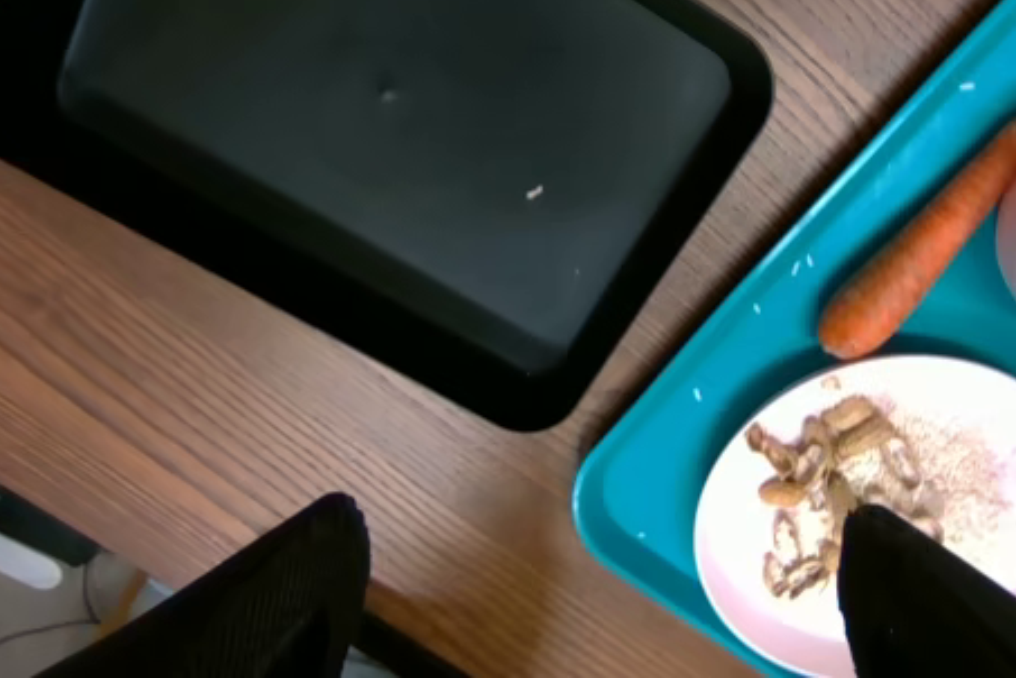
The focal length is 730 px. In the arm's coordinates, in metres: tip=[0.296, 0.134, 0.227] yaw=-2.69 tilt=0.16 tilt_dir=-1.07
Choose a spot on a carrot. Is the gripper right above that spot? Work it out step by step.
Carrot: pixel (875, 304)
Spot straight below the gripper: (609, 195)
Offset right in the image ≈ 0.112 m
Offset up in the image ≈ -0.040 m
Image right, in the arm's axes = (cos(yaw), sin(yaw)) = (cos(-2.69), sin(-2.69)) = (-0.900, -0.436)
Image up, in the arm's axes = (-sin(yaw), cos(yaw)) = (0.436, -0.900)
Move = offset right × image right + offset up × image up = 0.112 × (-0.900, -0.436) + (-0.040) × (0.436, -0.900) = (-0.118, -0.013) m
Target = tip + move = (0.296, 0.134) + (-0.118, -0.013) = (0.178, 0.121) m
Length of the move = √((-0.118)² + (-0.013)²) = 0.119 m
Lined up (within 0.02 m)? 0.119 ≥ 0.02, so no
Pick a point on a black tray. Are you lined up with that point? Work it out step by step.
Black tray: pixel (362, 52)
Spot straight below the gripper: (609, 195)
Offset right in the image ≈ -0.103 m
Offset up in the image ≈ 0.059 m
Image right, in the arm's axes = (cos(yaw), sin(yaw)) = (cos(-2.69), sin(-2.69)) = (-0.900, -0.436)
Image up, in the arm's axes = (-sin(yaw), cos(yaw)) = (0.436, -0.900)
Move = offset right × image right + offset up × image up = -0.103 × (-0.900, -0.436) + 0.059 × (0.436, -0.900) = (0.118, -0.008) m
Target = tip + move = (0.296, 0.134) + (0.118, -0.008) = (0.414, 0.126) m
Length of the move = √(0.118² + (-0.008)²) = 0.118 m
Lined up (within 0.02 m)? 0.118 ≥ 0.02, so no
